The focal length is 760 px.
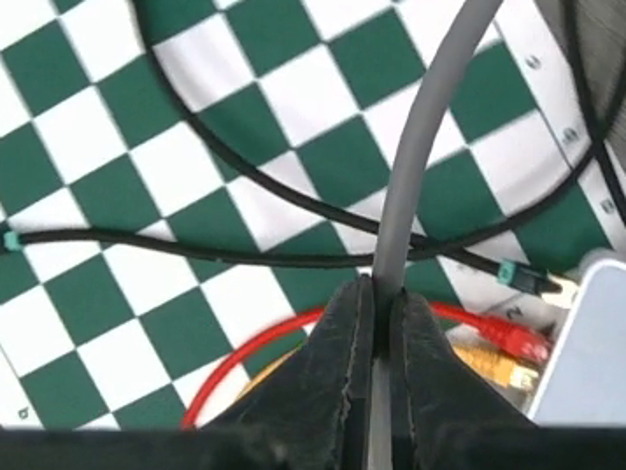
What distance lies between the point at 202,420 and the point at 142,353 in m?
0.045

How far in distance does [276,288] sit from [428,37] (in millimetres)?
140

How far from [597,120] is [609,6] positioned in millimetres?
52

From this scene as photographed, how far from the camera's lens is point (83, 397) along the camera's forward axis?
40.4 centimetres

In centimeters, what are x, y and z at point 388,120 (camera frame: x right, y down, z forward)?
(3.6, -5.4, 35.4)

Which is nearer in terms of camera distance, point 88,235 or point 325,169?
point 325,169

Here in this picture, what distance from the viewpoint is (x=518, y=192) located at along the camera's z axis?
345 mm

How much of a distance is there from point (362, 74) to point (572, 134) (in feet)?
0.333

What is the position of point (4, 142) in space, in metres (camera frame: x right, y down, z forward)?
(-0.152, -0.046, 0.397)

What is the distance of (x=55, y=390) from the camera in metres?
0.407

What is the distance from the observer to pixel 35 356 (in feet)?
1.336

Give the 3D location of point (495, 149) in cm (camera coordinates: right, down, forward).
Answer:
(8.5, -4.0, 34.5)

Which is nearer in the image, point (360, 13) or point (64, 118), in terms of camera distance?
point (360, 13)

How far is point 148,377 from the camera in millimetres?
395

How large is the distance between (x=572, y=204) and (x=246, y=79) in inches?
6.49

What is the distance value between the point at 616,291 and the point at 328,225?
13.6 centimetres

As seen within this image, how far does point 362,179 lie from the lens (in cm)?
36.0

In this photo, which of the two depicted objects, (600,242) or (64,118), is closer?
(600,242)

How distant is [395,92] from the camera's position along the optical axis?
35.2cm

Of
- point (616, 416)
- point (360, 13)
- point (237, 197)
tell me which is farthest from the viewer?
point (237, 197)

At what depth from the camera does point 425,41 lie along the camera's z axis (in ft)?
1.136

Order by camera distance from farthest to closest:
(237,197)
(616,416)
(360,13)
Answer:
(237,197), (360,13), (616,416)

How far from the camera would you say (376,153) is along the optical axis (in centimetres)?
35.7
